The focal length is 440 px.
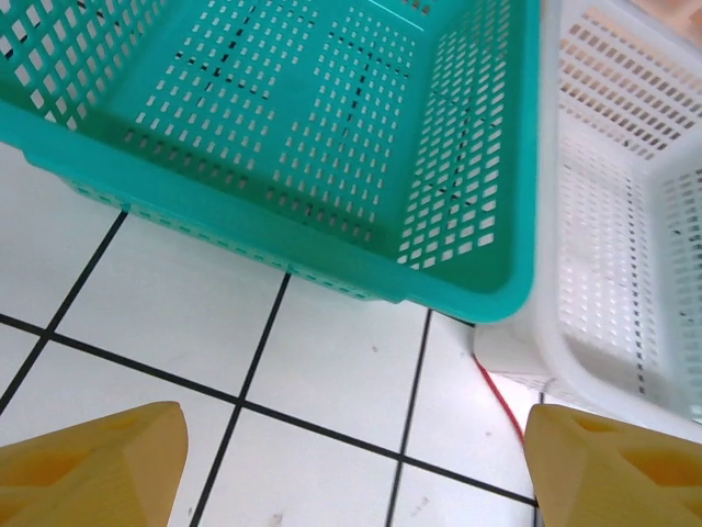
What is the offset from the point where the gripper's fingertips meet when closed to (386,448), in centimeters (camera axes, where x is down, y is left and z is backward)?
(7.2, -2.1, -15.8)

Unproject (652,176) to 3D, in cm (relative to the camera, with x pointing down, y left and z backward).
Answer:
(-9.3, -31.4, -44.5)

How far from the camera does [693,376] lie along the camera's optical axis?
1.129 ft

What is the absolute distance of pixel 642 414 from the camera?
0.637 ft

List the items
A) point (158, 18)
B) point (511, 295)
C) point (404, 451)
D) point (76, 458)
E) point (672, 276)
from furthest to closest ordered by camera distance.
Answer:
point (672, 276) → point (158, 18) → point (404, 451) → point (511, 295) → point (76, 458)

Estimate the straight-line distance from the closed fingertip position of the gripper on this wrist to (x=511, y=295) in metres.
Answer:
0.122

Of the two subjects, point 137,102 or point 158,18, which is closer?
point 137,102

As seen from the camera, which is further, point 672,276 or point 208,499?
point 672,276

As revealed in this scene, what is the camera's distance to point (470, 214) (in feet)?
0.794

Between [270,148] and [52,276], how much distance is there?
0.149 metres

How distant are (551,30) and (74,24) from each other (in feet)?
0.952

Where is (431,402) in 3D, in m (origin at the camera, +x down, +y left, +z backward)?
(0.086, -0.052, -0.273)

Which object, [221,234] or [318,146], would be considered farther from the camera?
[318,146]

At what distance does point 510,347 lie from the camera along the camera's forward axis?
245mm

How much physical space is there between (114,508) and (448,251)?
203 millimetres

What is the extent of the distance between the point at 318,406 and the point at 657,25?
1.368 feet

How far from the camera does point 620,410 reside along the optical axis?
0.629ft

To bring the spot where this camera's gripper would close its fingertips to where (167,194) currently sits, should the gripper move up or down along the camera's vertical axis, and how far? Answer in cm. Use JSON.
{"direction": "up", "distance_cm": 5.9}

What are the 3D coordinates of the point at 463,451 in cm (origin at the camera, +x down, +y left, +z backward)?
(11.6, -7.1, -26.9)

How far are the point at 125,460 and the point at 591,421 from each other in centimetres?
8.3

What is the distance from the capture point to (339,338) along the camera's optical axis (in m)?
0.266

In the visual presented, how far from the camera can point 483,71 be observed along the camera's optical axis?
30.0 centimetres

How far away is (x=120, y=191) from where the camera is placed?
14.6 cm

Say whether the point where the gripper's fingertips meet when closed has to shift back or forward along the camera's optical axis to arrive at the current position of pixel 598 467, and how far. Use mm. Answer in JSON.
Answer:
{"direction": "back", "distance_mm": 25}

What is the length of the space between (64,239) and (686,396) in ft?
1.474

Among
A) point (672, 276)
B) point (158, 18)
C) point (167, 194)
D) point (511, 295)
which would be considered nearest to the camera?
point (167, 194)

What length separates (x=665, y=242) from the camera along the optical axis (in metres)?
0.410
